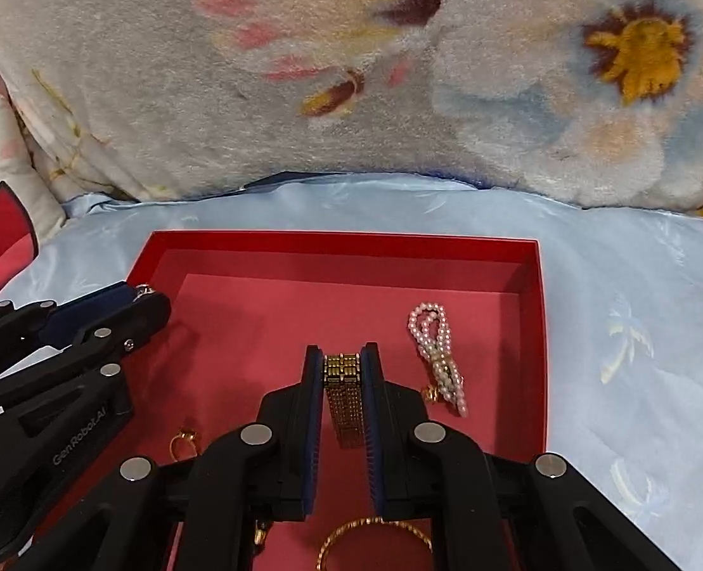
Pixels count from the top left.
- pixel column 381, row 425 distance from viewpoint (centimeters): 9
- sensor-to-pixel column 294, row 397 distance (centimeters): 10
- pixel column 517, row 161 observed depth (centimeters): 25
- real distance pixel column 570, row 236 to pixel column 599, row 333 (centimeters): 7
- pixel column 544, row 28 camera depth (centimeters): 15
